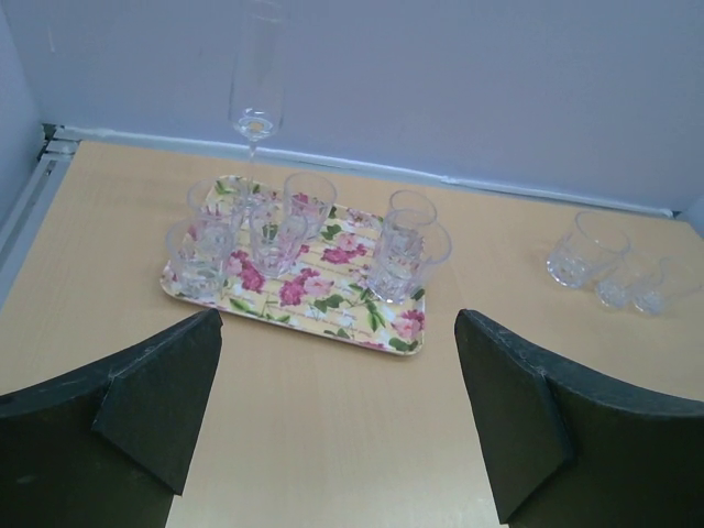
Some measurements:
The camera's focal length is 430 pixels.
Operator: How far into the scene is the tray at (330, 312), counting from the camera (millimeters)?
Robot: Approx. 493 mm
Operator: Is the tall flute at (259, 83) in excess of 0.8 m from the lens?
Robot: Nope
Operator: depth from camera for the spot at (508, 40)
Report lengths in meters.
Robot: Approx. 0.577 m
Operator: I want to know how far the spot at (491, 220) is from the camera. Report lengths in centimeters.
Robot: Approx. 69.8 cm
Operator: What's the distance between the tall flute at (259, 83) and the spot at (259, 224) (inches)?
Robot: Approx. 6.6 in
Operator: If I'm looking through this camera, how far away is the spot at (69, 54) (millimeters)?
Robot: Approx. 531 mm
